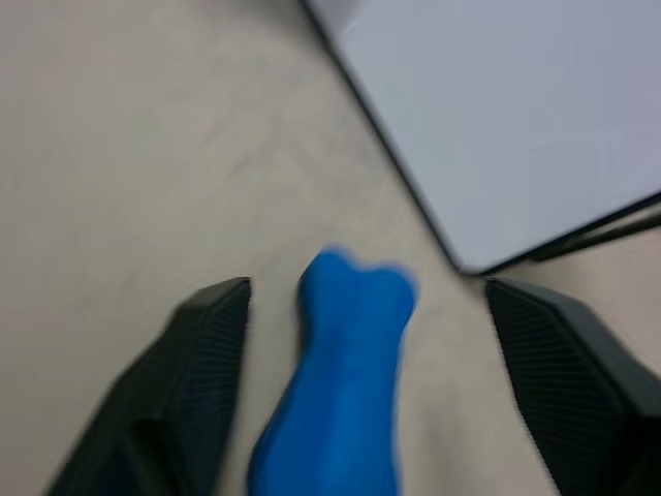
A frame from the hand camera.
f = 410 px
From the camera's point of view, is the spot at (327,230) or the eraser at pixel (341,382) farther away?
[a] the spot at (327,230)
[b] the eraser at pixel (341,382)
Answer:
a
depth of the spot at (316,296)
[a] 13.0 cm
[b] 3.0 cm
[c] 27.0 cm
[d] 6.3 cm
Answer:
a
Can you see whether the spot at (224,200) or the spot at (88,301) is farther from the camera?
[a] the spot at (224,200)
[b] the spot at (88,301)
Answer:
a
How much distance separates the camera from the spot at (367,32)?
[a] 150.7 cm
[b] 38.9 cm
[c] 76.6 cm
[d] 19.8 cm
Answer:
d
How far does the camera sit from the spot at (182,307)?
[a] 17.0 cm
[b] 7.9 cm
Answer:
b
Taking 30 cm as the threshold, is the spot at (495,254) beyond it from the camera?
[a] Yes
[b] No
Answer:
b
